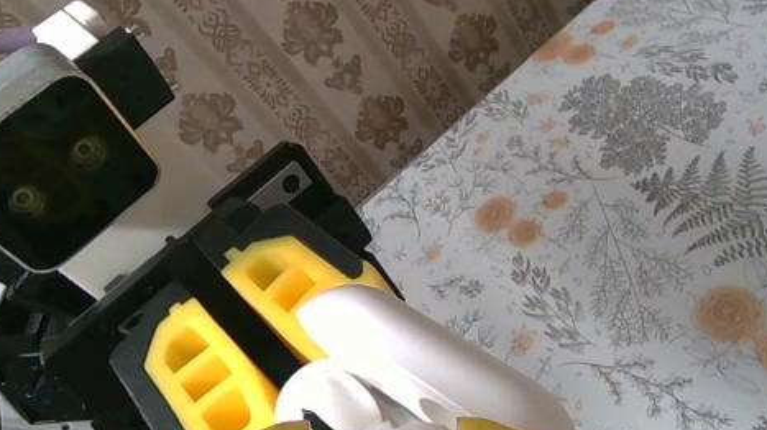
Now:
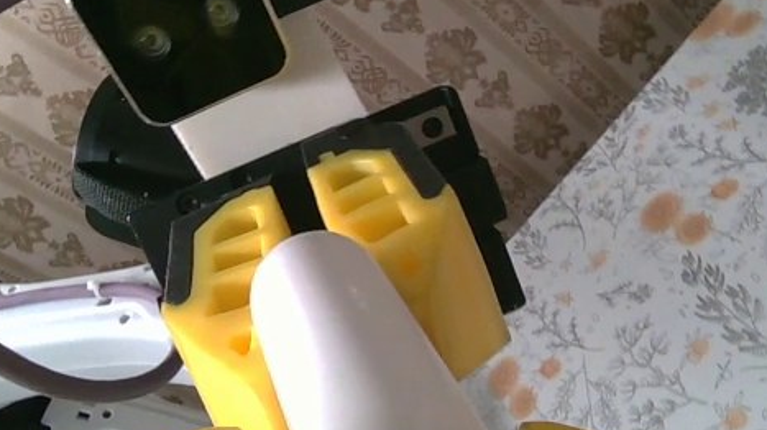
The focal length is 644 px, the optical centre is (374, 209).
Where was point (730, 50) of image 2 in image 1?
[566, 75]
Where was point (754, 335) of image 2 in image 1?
[573, 334]
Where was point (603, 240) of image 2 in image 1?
[438, 234]
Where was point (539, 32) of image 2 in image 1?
[398, 23]
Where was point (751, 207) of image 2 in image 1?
[577, 219]
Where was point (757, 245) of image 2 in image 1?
[581, 253]
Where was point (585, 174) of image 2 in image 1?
[424, 170]
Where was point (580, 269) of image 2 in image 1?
[413, 260]
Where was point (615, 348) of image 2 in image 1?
hidden
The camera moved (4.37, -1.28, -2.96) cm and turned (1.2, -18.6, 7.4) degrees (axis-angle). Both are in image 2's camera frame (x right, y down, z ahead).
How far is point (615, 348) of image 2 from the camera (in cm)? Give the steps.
In image 1: hidden, so can't triangulate
Depth by eye: about 50.8 cm
